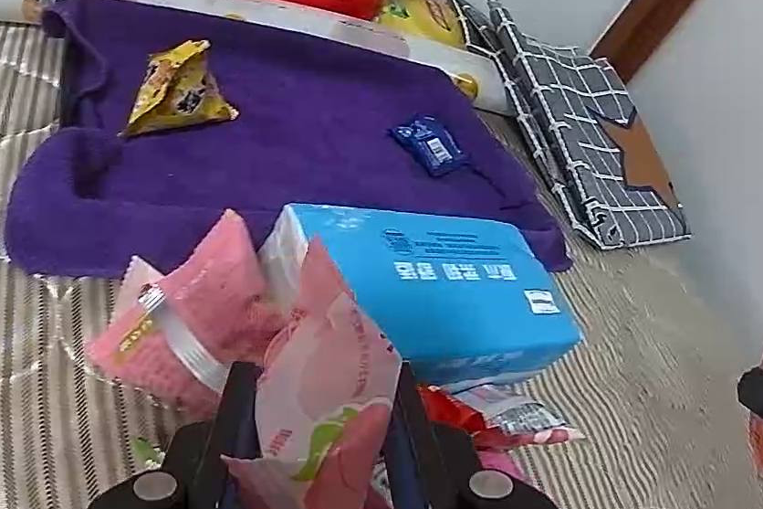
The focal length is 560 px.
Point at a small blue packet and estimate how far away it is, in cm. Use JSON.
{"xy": [430, 146], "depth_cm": 42.6}
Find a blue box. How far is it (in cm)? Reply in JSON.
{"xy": [421, 288], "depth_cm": 24.4}
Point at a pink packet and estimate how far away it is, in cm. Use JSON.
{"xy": [320, 407], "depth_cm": 10.8}
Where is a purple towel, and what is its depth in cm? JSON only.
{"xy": [311, 132], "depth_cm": 39.4}
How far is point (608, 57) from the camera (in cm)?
75.0
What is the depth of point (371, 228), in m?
0.258
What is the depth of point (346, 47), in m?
0.447
